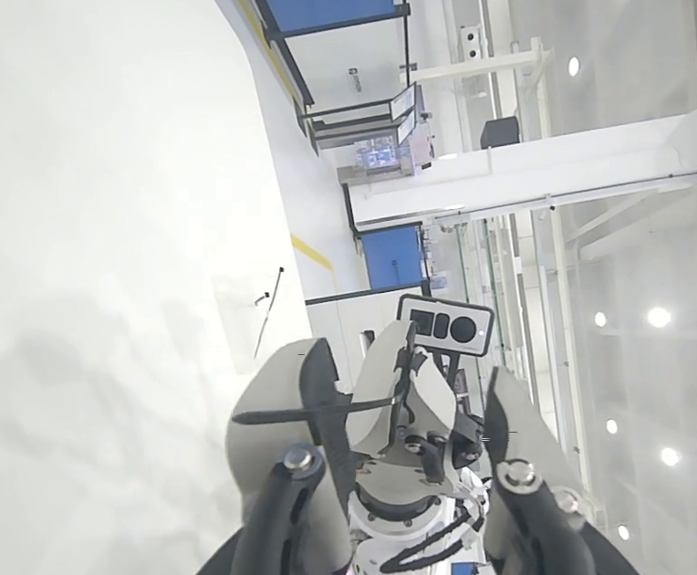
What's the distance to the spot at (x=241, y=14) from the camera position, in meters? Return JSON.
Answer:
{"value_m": 2.217}
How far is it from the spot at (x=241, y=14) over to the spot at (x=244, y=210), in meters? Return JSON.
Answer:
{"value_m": 2.074}
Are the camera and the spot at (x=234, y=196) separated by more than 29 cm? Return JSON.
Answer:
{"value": true}
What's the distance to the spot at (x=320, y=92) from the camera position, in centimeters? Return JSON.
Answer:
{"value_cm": 297.8}
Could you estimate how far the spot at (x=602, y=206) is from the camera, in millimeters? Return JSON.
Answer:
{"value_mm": 3784}
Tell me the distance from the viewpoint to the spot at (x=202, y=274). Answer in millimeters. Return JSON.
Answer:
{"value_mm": 387}
